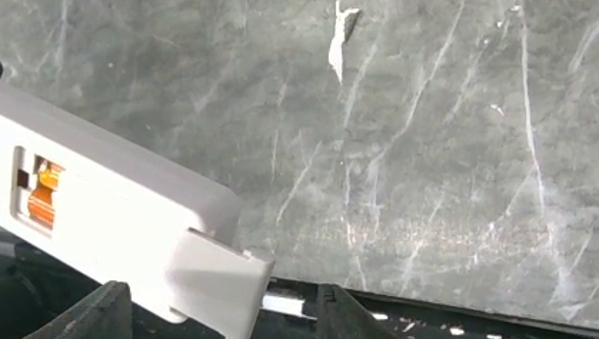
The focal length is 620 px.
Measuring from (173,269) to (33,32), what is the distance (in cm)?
30.0

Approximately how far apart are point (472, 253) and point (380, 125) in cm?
7.0

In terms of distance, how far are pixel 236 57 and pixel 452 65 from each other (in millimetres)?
110

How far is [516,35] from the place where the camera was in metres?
0.254

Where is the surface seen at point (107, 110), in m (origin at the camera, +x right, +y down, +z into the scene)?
(-0.117, -0.036, 0.374)

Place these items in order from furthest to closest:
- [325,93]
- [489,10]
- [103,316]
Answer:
[325,93], [489,10], [103,316]

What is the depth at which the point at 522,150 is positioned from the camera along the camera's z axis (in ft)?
0.856

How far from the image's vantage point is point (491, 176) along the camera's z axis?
26.9cm

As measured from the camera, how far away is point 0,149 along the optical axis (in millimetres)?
164

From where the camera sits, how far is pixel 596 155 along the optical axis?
0.813ft

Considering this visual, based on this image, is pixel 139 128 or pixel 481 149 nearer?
pixel 481 149

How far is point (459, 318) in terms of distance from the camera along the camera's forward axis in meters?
0.287

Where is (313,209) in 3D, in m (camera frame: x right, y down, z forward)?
(0.007, 0.020, 0.314)

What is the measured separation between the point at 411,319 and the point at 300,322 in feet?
0.204

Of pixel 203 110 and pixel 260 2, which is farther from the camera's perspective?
pixel 203 110

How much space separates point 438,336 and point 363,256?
51mm

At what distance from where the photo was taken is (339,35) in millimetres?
291

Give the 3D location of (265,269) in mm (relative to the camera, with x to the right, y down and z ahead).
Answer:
(-8, 24, 149)

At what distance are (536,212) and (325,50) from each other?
117 millimetres

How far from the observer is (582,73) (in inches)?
9.66

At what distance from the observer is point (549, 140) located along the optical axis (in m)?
0.255

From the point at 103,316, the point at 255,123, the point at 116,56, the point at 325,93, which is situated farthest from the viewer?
the point at 116,56

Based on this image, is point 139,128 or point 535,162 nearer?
point 535,162
